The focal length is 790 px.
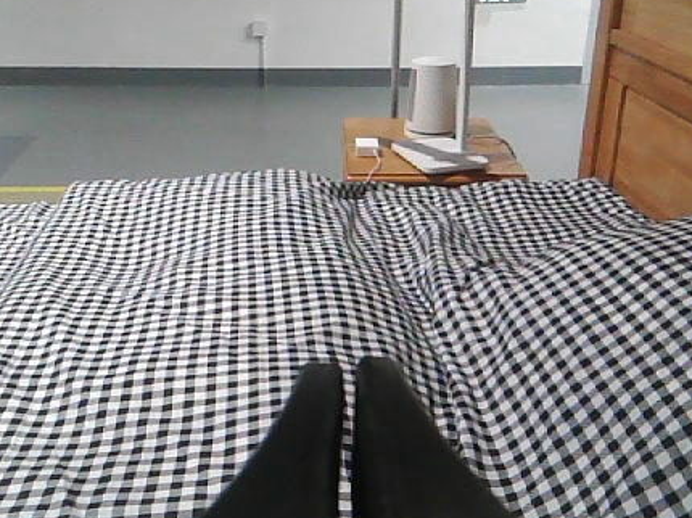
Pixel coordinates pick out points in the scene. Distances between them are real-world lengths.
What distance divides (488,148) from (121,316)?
1.09 meters

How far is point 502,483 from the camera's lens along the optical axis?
756 mm

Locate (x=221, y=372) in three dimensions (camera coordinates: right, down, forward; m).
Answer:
(-0.127, 0.116, 0.826)

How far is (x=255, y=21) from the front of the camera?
14.323 ft

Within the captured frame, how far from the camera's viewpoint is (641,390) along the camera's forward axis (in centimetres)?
73.3

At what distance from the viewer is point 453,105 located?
1908 millimetres

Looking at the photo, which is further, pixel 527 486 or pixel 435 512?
pixel 527 486

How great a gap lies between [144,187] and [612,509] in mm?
974

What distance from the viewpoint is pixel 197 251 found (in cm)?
112.5

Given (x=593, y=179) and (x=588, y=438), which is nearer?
(x=588, y=438)

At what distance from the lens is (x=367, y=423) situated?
0.10 meters

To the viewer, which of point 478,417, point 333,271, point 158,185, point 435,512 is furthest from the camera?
point 158,185

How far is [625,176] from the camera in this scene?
1426mm

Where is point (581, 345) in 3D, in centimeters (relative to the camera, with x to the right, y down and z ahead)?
(24.2, 8.8, 82.1)

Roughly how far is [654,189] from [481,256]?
36.3 centimetres

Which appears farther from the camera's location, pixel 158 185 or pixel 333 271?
pixel 158 185

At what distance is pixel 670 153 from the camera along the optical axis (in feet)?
4.11

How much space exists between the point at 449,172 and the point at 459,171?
2.1 cm

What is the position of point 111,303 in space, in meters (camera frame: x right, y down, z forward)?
(-0.293, 0.056, 1.012)

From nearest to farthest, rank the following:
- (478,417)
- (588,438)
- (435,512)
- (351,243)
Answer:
1. (435,512)
2. (588,438)
3. (478,417)
4. (351,243)

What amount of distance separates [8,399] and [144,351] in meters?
0.14

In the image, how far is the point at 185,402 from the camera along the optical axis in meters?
0.79

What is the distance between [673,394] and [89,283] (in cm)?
72.8
